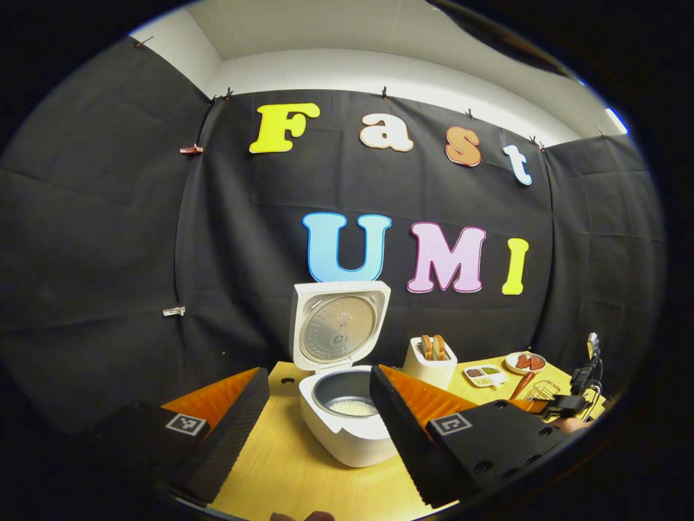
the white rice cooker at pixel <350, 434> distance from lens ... 0.262 m.
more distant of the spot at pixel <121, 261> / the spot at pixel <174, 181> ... The spot at pixel <174, 181>.
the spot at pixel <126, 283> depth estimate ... 0.475 m.
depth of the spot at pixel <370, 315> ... 0.541 m.
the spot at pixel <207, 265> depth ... 0.797 m.
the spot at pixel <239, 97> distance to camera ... 0.789 m.
